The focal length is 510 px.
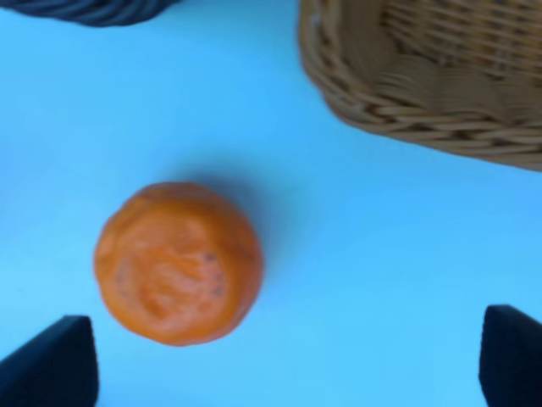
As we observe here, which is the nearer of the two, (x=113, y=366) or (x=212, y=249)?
(x=212, y=249)

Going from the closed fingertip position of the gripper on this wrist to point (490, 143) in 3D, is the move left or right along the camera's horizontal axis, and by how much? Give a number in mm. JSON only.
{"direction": "right", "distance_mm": 77}

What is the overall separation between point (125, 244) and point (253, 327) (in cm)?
8.5

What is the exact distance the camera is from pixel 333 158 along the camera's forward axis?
25.8cm

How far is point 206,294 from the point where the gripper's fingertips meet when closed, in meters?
0.108

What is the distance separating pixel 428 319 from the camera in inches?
10.36

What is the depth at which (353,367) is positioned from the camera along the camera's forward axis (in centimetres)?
26.8

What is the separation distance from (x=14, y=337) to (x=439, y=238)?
0.761 feet

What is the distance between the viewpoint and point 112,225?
9.21 inches

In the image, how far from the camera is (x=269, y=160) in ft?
0.853

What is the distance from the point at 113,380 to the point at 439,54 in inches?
9.19

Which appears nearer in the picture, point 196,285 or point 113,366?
point 196,285

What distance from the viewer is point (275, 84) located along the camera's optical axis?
25.6 centimetres

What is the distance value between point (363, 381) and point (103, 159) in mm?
178

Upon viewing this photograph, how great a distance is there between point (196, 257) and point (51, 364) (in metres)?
0.122

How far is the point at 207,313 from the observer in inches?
8.85

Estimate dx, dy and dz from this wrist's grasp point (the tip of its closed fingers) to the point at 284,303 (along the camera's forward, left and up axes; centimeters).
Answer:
(14.8, -0.3, -2.0)

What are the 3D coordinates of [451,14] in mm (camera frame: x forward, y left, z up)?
(230, -81, 86)

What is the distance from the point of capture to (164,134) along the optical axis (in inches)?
10.31

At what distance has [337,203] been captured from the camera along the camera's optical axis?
0.260 meters

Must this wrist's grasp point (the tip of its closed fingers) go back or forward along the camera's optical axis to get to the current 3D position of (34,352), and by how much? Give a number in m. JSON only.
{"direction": "back", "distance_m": 0.021}

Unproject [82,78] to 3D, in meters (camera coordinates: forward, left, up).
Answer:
(0.261, 0.095, 0.065)

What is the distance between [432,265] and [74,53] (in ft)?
0.691

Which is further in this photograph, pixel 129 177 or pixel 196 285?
pixel 129 177

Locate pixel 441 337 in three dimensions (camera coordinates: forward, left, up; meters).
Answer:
(0.264, -0.088, -0.067)
